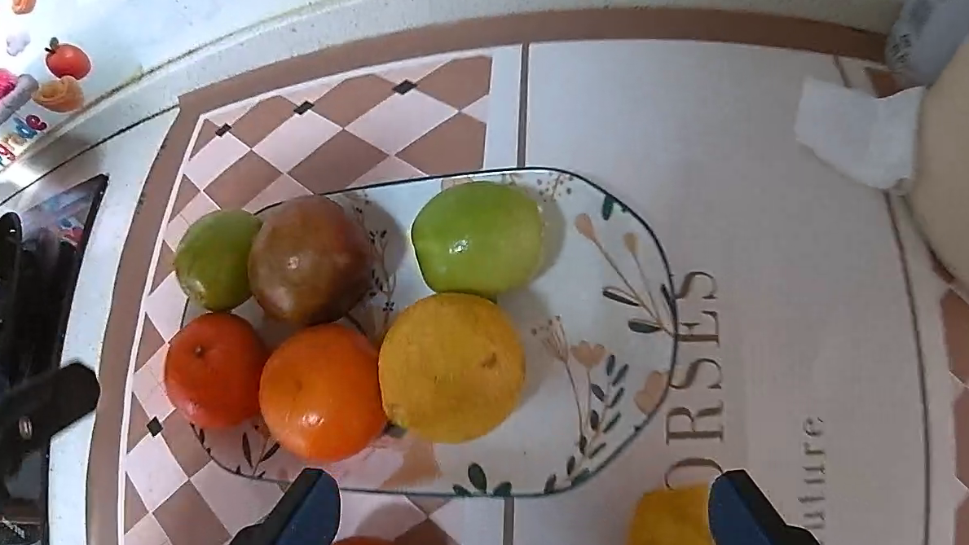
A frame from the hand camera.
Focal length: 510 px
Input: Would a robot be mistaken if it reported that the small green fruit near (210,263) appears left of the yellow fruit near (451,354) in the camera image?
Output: no
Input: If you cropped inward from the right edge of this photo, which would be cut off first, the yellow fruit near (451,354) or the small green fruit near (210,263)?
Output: the yellow fruit
